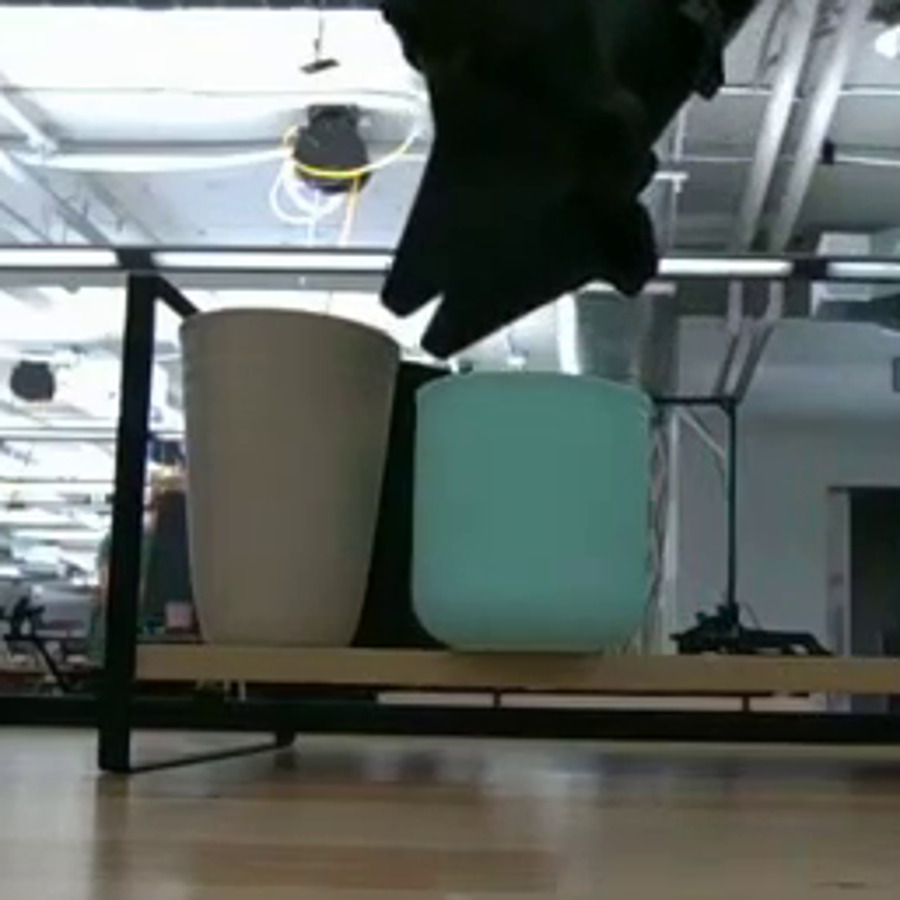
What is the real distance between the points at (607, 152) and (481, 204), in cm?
7.9
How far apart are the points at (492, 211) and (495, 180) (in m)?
0.010
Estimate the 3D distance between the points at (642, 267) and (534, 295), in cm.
6.7
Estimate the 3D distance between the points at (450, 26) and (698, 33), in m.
0.091
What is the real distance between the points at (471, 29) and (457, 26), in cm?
0.5
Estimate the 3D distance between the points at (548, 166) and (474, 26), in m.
0.088
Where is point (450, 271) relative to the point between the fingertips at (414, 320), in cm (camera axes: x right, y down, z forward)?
1.6, -1.0, -2.7
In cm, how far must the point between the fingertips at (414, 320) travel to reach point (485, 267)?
4.3
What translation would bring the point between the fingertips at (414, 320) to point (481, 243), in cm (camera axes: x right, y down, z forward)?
2.7, -1.8, -3.2
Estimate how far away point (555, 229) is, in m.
0.435
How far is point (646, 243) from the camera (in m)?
0.463
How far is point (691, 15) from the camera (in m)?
0.383
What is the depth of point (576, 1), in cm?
31.2
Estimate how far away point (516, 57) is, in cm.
34.8
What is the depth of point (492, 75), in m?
0.351
